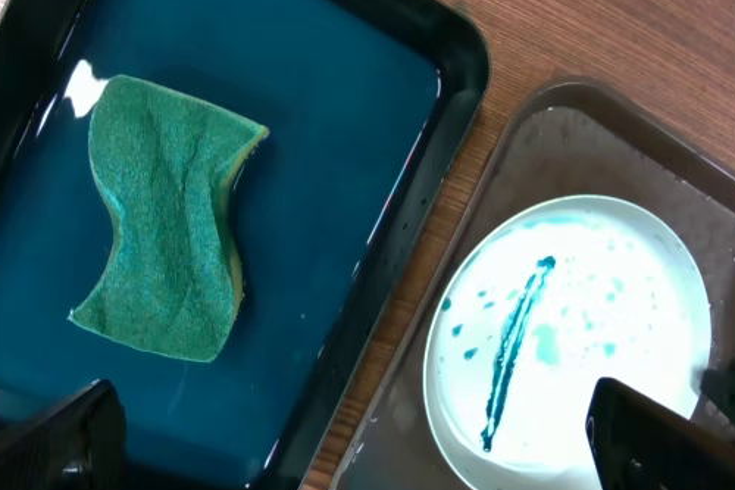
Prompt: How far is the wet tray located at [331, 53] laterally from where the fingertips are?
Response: Left by 13 millimetres.

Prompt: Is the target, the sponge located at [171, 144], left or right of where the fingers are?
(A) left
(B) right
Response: A

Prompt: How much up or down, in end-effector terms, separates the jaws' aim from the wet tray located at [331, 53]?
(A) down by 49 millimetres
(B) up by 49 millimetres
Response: B

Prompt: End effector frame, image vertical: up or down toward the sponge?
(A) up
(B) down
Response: A

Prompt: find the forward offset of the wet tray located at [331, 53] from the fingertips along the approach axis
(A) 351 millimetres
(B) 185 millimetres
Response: B

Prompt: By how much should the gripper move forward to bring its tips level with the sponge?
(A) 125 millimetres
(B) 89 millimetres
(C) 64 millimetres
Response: A

